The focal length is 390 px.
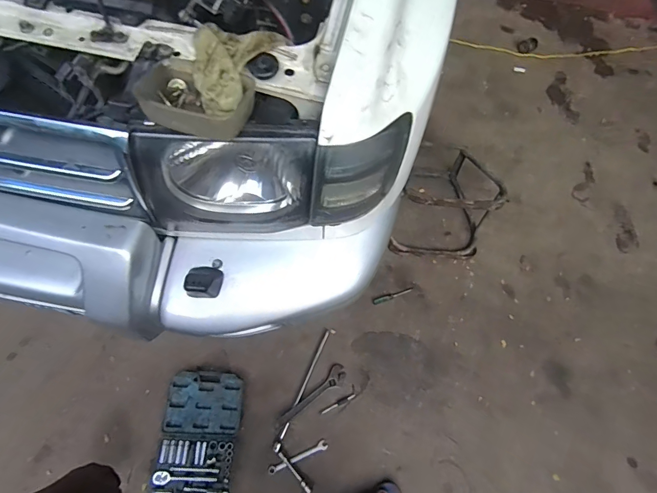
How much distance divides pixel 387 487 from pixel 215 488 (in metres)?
0.511

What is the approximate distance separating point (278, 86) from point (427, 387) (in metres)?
1.108

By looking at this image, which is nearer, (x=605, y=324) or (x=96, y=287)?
(x=96, y=287)

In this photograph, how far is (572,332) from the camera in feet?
4.568

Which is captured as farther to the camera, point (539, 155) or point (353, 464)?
point (539, 155)

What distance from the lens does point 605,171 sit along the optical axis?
1693 millimetres

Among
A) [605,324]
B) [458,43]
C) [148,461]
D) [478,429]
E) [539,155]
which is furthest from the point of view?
[458,43]

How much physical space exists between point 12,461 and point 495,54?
2467mm

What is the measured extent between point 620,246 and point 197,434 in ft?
5.603

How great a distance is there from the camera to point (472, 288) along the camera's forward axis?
1.464 metres

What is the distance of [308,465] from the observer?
118.8 centimetres

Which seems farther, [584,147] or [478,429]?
[584,147]

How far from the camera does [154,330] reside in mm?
738

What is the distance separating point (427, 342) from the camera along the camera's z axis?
136.9 cm

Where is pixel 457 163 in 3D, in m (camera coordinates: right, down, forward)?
(0.529, -0.337, 1.584)

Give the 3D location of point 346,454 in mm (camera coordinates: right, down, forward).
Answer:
(56, 647, 1211)

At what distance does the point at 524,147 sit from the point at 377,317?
1042mm

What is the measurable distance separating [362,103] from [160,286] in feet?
1.591

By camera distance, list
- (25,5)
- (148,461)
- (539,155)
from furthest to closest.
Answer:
1. (539,155)
2. (148,461)
3. (25,5)

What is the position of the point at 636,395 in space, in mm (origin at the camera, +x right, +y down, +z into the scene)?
(1052, 509, 1324)

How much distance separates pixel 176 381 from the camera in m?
1.242

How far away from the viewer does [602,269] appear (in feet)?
4.939

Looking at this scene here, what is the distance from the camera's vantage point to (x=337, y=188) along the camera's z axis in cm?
61.8
